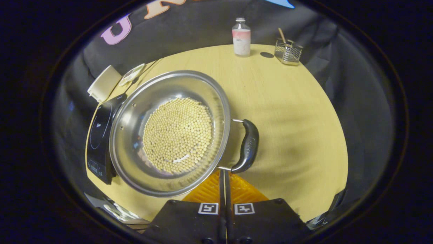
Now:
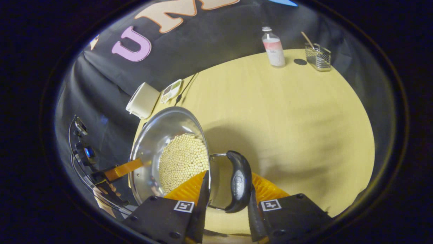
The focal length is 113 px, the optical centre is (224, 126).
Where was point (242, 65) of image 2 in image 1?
[206, 53]
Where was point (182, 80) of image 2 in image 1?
[145, 65]
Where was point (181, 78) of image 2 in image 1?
[145, 62]
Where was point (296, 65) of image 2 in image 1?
[261, 57]
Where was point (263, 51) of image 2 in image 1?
[231, 40]
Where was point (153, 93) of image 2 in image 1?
[116, 76]
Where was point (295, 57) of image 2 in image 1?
[263, 50]
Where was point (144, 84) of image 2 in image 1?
[110, 67]
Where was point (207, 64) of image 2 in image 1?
[173, 50]
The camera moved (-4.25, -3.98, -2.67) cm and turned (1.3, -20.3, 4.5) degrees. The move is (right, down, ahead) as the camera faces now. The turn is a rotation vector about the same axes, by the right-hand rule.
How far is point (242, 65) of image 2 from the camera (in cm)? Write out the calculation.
In image 1: (206, 53)
Lens distortion: too large to triangulate
Depth by eye ≈ 44.5 cm
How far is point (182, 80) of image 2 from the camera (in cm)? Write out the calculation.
In image 1: (145, 65)
Lens distortion: too large to triangulate
Depth by eye ≈ 62.8 cm
